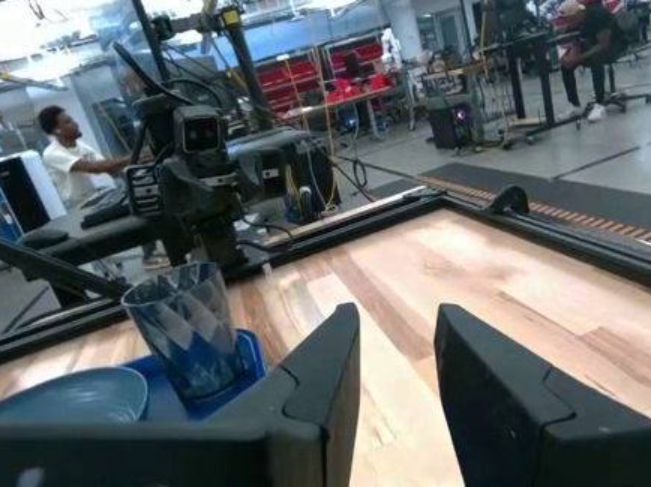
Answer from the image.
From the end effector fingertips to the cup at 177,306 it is 0.338 m.
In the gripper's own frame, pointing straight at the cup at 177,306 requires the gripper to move down.
